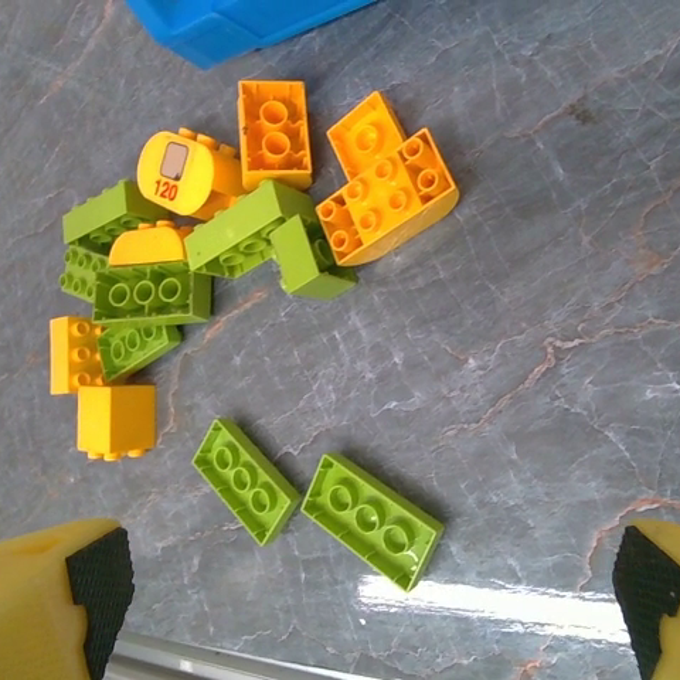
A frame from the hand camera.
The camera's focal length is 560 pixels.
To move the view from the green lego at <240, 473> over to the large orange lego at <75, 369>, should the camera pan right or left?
left

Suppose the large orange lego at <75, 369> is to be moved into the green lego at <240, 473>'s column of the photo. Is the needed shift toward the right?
yes

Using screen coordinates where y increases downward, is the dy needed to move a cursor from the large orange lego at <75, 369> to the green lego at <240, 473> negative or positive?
positive

